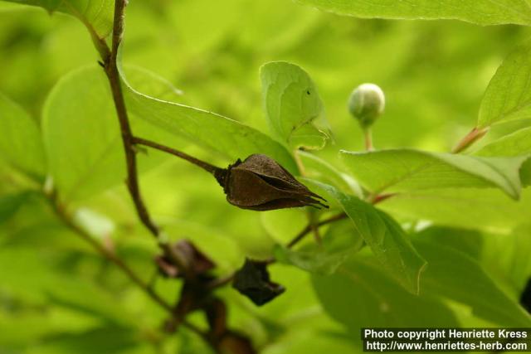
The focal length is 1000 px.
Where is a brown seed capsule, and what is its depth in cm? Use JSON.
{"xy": [264, 186], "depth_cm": 15.7}
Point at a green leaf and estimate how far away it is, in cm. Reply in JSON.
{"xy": [432, 171], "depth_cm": 16.3}
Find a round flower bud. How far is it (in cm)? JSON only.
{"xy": [367, 104], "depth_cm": 19.0}
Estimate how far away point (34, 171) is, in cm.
22.2
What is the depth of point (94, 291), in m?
0.24
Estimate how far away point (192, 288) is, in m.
0.22
